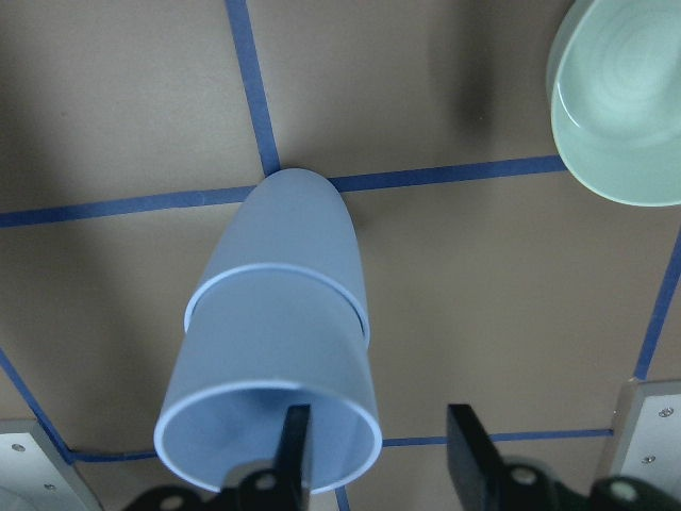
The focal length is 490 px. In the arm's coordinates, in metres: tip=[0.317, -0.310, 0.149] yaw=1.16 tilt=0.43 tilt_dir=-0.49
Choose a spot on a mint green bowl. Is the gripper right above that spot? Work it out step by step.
Mint green bowl: pixel (613, 75)
Where the gripper would land: (378, 425)
Error right in the picture ≈ 0.119 m
Error up in the picture ≈ 0.081 m
Picture right, in the arm's axes = (cos(yaw), sin(yaw)) = (cos(1.16), sin(1.16)) = (0.399, 0.917)
Picture up, in the arm's axes = (-sin(yaw), cos(yaw)) = (-0.917, 0.399)
Move = error right · picture right + error up · picture up = 0.119 · (0.399, 0.917) + 0.081 · (-0.917, 0.399) = (-0.027, 0.141) m
Target = tip + move = (0.317, -0.310) + (-0.027, 0.141) = (0.290, -0.169) m
Distance to move = √((-0.027)² + 0.141²) = 0.144 m
Lined up (within 0.02 m)? 0.144 ≥ 0.02, so no
